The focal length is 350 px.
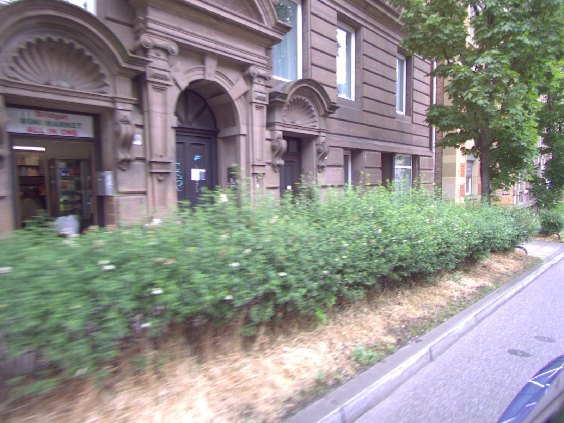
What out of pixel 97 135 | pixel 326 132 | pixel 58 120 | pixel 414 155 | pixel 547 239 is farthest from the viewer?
pixel 547 239

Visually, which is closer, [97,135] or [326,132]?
[97,135]

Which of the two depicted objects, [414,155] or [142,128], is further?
[414,155]

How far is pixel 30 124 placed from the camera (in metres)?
4.36

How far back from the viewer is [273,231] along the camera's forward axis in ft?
9.52

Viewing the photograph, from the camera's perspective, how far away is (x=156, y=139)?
17.0 ft

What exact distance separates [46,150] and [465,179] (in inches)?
653

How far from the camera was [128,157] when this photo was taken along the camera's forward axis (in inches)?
190

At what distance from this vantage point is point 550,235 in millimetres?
16263

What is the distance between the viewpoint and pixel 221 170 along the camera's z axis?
707 centimetres

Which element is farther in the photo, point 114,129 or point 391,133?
point 391,133

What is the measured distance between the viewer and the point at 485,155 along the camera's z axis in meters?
8.52

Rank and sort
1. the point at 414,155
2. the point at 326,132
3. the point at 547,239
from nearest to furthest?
the point at 326,132 < the point at 414,155 < the point at 547,239

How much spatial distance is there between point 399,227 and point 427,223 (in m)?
1.14

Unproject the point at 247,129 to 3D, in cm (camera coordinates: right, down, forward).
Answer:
(-65, -150, 660)

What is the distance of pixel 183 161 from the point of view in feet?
21.3

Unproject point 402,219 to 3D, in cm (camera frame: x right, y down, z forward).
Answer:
(137, 8, 411)

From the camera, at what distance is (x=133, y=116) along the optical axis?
4.99 metres

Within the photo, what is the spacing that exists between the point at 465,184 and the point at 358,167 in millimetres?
9246

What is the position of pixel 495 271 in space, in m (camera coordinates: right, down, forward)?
(4.26, 1.15, 7.31)

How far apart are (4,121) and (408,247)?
16.9 feet

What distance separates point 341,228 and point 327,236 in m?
0.27

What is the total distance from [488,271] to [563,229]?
47.6 feet
